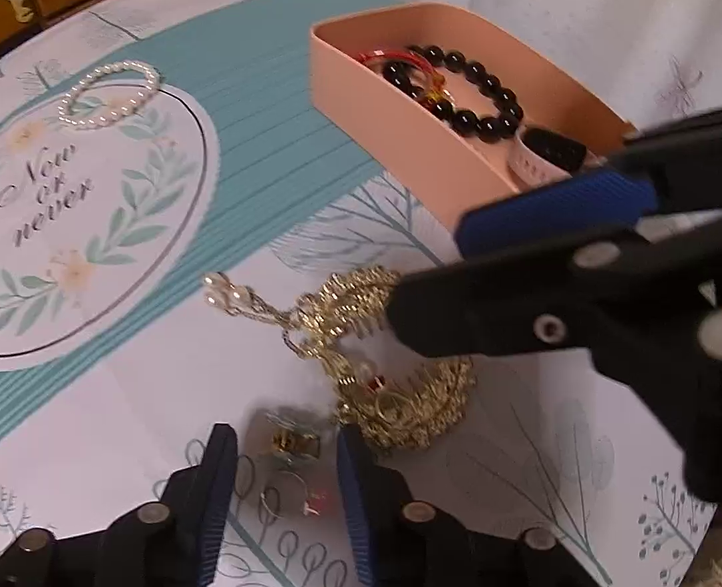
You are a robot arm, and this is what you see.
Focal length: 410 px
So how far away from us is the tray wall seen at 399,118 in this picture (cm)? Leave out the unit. 16.9
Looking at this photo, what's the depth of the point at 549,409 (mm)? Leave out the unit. 156
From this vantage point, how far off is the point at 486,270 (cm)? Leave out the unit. 7.2
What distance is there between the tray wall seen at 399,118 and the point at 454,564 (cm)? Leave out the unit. 16.5
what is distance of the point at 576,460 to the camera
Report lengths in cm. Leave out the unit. 14.8
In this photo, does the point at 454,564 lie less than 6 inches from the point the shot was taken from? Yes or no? Yes
